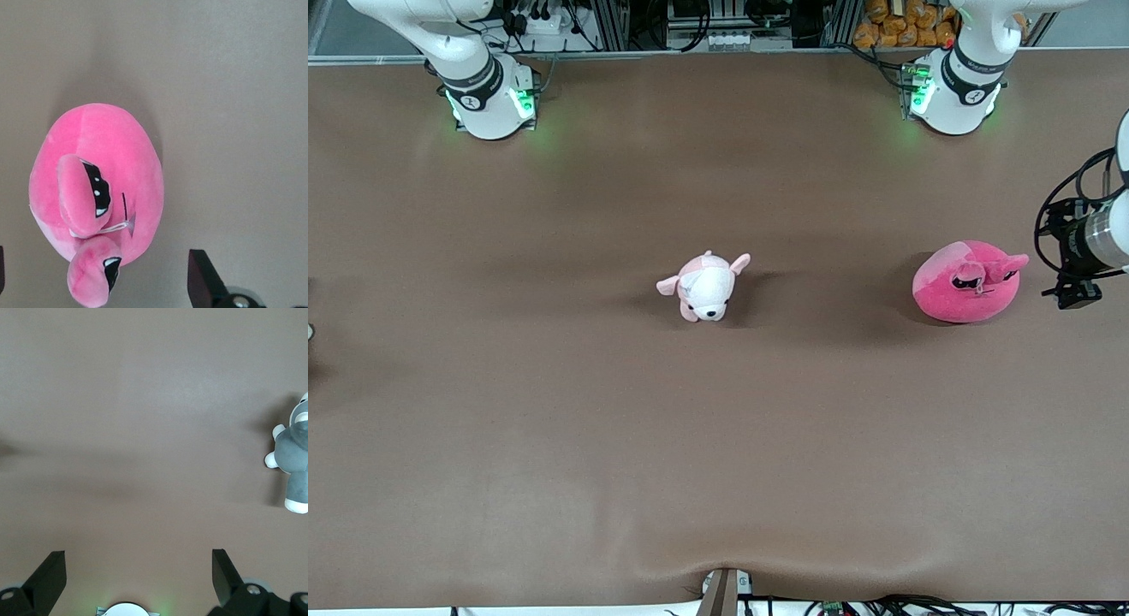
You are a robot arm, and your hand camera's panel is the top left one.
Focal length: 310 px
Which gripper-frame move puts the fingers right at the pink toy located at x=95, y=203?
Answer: 0.5 cm left, then 1.5 cm up, then 7.6 cm forward.
